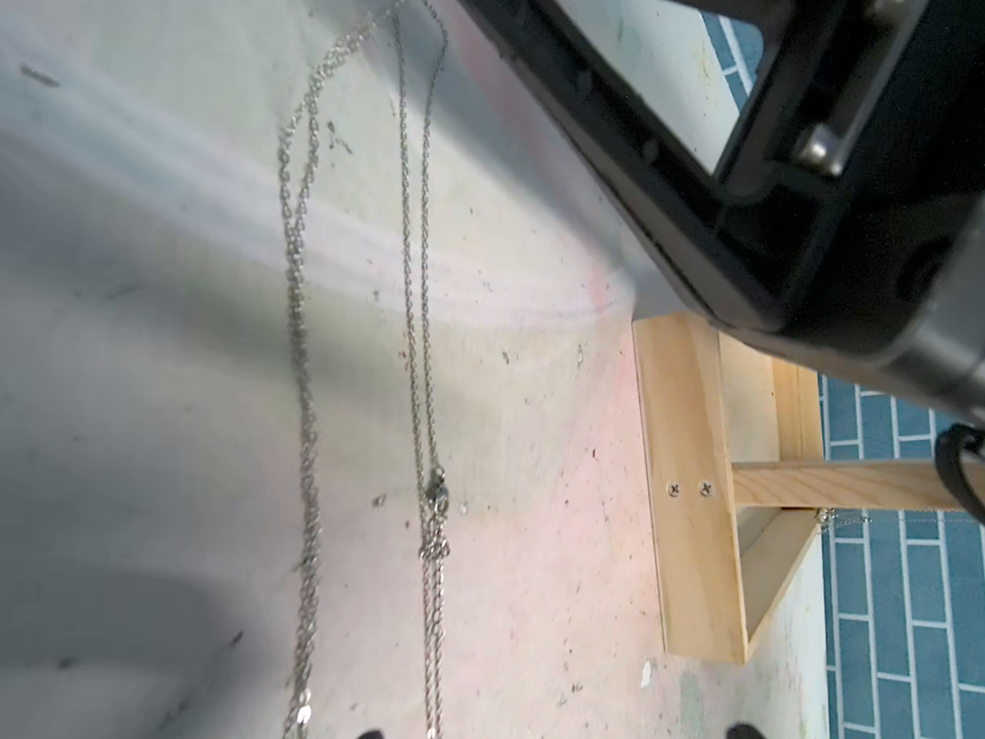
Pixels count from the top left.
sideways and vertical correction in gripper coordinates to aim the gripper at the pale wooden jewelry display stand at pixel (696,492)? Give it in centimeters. right 6.2 centimeters, then down 4.9 centimeters
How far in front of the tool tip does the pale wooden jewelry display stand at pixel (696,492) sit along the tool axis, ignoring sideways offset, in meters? 0.144 meters
